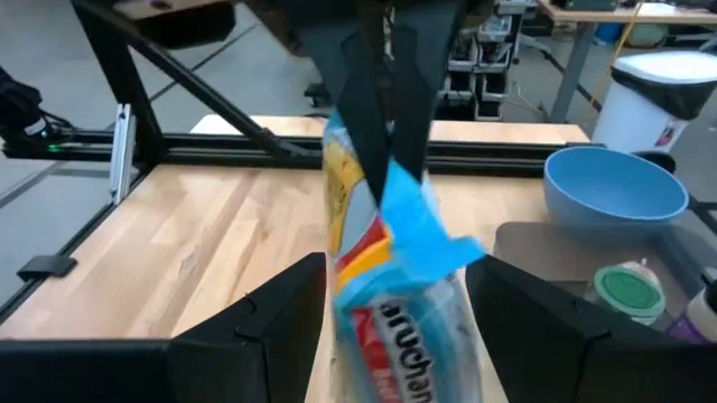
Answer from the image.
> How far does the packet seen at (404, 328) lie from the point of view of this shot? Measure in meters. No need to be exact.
0.09
